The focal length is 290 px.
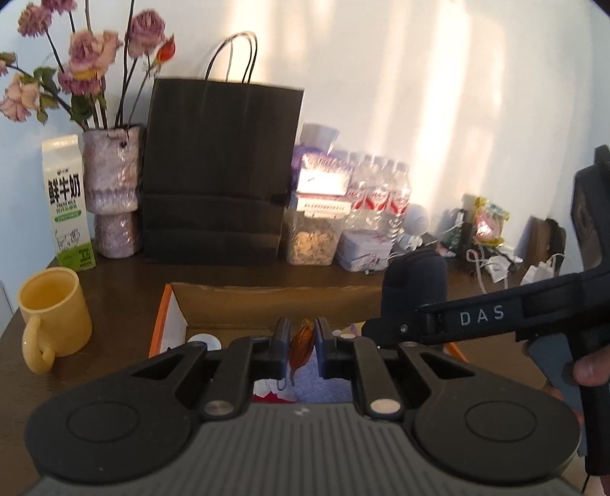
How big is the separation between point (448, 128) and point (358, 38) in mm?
337

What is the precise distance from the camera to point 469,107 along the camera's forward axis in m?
0.62

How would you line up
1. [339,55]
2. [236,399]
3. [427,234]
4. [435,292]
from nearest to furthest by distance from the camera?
[236,399], [435,292], [339,55], [427,234]

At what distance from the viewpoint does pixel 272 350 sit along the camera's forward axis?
0.319 feet

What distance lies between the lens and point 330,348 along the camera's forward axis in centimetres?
9.9

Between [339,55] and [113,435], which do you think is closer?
[113,435]

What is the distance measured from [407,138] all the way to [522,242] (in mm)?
799

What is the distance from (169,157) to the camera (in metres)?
0.41

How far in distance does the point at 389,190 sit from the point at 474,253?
1.110 feet

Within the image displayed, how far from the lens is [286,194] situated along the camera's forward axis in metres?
0.49

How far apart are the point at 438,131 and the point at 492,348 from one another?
0.54m

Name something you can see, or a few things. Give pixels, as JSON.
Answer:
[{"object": "yellow mug", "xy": [53, 313]}]

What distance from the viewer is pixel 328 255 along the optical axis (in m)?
0.57

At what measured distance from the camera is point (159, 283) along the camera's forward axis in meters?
0.43

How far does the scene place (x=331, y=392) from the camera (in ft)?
0.82

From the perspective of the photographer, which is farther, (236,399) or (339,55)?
(339,55)

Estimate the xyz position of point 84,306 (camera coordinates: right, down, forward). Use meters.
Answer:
(-0.275, 0.064, 0.275)

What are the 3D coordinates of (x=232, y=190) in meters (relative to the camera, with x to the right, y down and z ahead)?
(-0.121, -0.109, 0.467)
